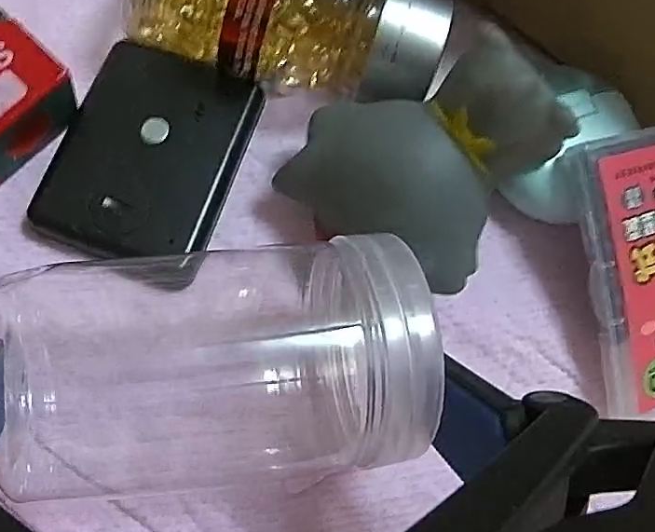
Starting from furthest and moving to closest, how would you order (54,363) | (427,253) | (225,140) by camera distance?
1. (225,140)
2. (427,253)
3. (54,363)

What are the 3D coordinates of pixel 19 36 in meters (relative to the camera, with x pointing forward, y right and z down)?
(0.173, -0.086, -0.064)

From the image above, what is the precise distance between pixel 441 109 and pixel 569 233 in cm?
7.2

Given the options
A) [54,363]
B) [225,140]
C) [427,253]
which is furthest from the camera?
[225,140]

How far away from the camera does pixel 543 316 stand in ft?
0.67

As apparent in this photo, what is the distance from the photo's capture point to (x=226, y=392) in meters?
0.12

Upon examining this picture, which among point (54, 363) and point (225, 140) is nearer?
point (54, 363)

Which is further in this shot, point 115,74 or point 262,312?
point 115,74

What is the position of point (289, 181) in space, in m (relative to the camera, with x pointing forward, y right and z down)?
(0.183, -0.010, -0.022)

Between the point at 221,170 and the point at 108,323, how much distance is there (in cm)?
8.3

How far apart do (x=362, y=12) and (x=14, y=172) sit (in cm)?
11.1

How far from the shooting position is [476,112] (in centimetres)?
16.2

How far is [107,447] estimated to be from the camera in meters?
0.12

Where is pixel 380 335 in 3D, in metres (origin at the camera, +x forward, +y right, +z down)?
(0.120, 0.009, 0.012)

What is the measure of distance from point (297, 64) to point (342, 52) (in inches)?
0.53

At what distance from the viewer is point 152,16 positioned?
0.19 meters

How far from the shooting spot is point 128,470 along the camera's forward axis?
11.7 centimetres

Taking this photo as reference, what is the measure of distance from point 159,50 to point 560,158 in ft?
0.41

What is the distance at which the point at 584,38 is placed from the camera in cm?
21.0

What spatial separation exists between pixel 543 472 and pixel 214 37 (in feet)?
0.51

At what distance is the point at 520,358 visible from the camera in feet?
0.65

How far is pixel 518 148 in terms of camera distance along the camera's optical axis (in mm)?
165

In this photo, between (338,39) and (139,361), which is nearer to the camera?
(139,361)
